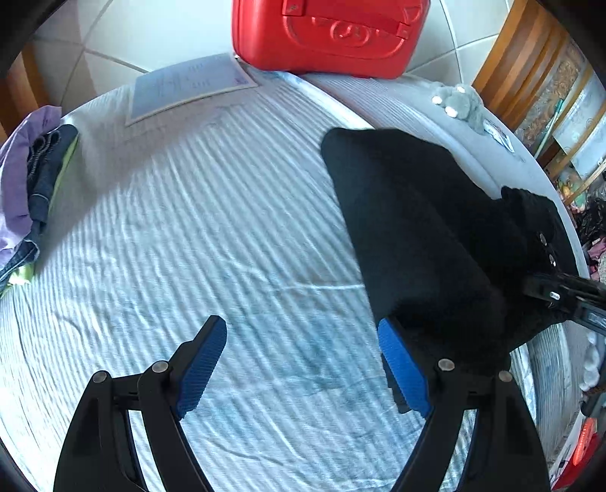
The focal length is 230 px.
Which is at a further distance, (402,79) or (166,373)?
(402,79)

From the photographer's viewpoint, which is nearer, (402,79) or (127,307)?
(127,307)

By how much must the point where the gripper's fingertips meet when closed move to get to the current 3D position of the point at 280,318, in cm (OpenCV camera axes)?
(-1.3, 0.7, 2.7)

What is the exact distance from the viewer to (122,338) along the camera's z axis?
133 millimetres

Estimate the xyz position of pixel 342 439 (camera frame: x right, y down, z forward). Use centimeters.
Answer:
(3.1, 12.8, 12.7)

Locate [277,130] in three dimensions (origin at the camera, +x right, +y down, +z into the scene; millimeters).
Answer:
(-25, -144, 233)

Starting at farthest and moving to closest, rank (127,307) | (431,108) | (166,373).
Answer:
1. (431,108)
2. (127,307)
3. (166,373)

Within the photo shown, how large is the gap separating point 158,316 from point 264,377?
8.8 centimetres

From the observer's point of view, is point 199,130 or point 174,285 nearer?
point 174,285

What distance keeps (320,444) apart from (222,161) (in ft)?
0.84

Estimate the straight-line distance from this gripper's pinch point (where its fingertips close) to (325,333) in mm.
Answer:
37

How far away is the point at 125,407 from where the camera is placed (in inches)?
2.13

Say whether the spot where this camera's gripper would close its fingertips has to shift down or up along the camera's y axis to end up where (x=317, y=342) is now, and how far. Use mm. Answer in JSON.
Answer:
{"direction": "down", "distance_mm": 23}

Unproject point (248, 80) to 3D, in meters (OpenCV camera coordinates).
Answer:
(-0.078, -0.272, 0.274)

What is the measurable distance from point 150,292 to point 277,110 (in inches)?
9.73

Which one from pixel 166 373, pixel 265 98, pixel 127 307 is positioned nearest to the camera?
pixel 166 373

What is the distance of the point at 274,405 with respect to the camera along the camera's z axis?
13.3 centimetres

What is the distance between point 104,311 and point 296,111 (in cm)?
29.8

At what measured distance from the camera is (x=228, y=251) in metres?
0.17

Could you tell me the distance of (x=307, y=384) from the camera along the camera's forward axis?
14.1 centimetres

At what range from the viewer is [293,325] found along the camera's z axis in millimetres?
157

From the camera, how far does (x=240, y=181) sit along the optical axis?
0.652 feet

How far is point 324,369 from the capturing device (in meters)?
0.15

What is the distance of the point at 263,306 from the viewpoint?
0.524 feet

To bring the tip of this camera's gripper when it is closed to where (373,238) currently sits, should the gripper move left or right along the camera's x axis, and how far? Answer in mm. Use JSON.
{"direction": "right", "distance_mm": 48}

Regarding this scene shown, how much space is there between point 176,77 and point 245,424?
0.47 meters

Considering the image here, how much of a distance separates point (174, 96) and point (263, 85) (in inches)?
5.32
